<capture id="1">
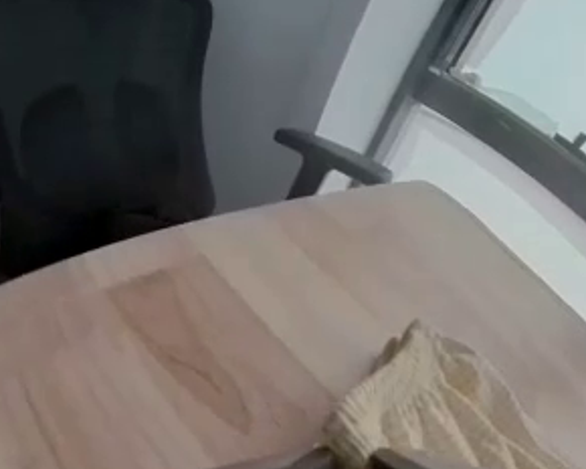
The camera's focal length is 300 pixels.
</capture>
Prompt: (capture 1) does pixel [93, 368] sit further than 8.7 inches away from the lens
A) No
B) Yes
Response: A)

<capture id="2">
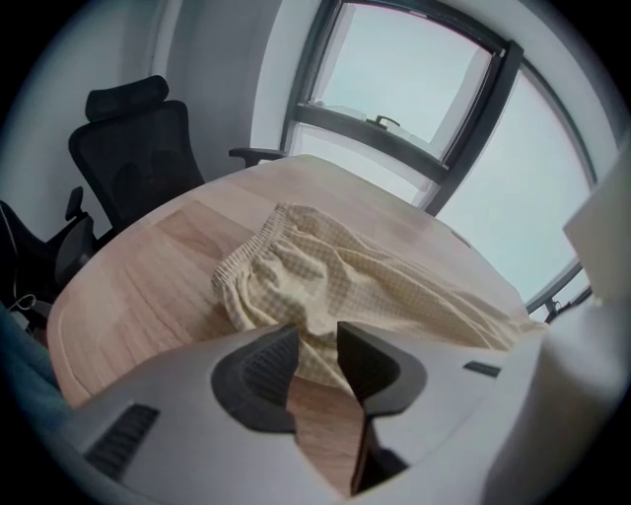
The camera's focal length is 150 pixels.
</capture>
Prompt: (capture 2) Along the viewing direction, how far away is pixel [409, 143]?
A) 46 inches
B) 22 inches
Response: B)

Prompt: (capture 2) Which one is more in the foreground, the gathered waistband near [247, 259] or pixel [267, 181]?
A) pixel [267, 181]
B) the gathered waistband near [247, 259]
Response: B)

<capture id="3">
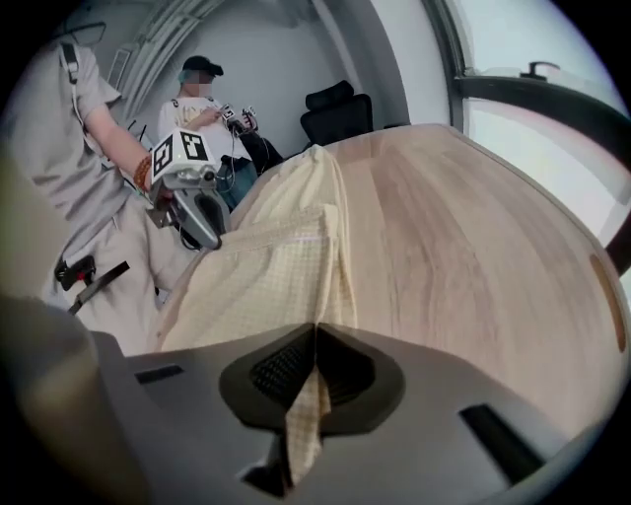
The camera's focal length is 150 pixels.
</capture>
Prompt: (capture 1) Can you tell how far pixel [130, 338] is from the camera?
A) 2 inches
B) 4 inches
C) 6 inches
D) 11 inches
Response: C)

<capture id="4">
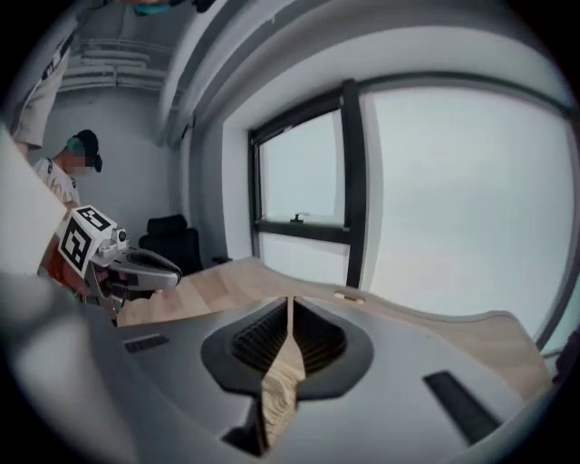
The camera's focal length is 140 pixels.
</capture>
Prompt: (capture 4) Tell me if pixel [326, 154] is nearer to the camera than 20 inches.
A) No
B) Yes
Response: A)

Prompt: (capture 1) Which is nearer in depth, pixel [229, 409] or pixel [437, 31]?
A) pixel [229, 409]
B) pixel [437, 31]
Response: A)

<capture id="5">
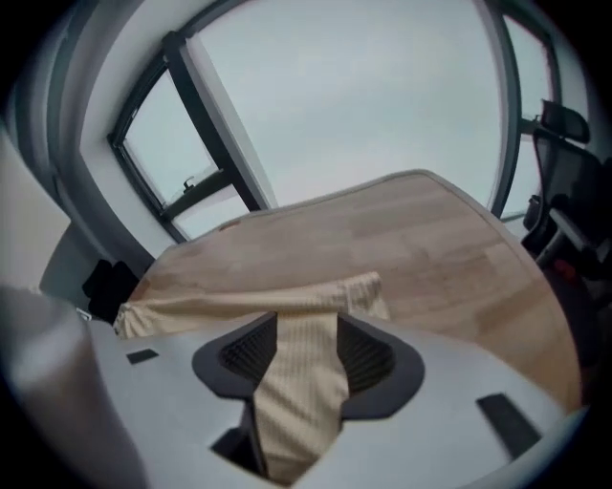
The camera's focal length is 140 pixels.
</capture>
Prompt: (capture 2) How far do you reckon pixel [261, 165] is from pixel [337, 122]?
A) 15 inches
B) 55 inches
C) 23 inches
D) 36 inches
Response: C)

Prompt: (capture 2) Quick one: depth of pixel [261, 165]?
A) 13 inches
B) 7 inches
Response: A)

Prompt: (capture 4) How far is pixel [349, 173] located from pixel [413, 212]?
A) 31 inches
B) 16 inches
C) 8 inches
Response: B)

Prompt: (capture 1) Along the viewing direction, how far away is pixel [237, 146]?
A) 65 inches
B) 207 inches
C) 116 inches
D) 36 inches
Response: D)

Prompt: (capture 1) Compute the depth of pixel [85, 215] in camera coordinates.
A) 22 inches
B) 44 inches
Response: A)

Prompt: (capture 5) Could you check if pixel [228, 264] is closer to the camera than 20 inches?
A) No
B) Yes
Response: B)

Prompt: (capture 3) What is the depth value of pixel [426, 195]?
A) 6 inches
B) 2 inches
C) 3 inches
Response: A)

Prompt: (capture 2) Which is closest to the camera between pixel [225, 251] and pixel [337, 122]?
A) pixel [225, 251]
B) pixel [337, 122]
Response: A)

